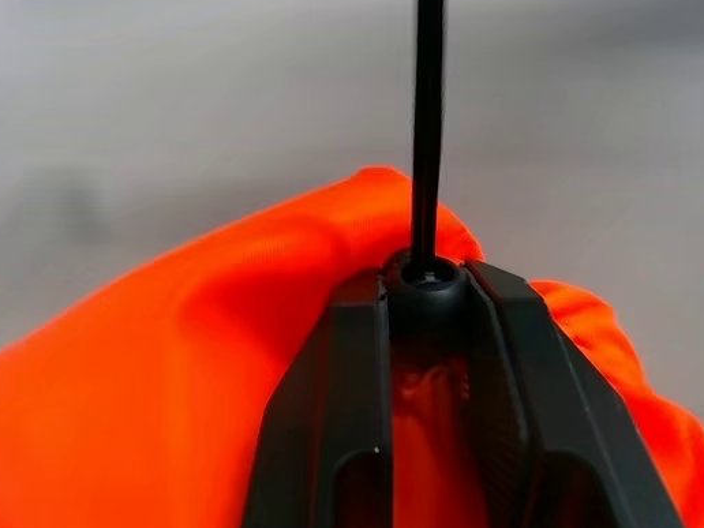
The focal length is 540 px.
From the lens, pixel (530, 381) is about 6.4 cm away.
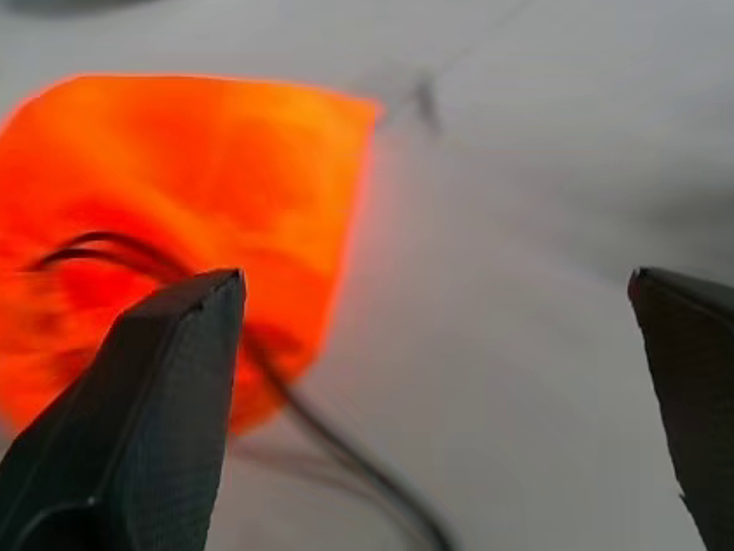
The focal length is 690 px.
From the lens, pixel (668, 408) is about 9.3 cm away.
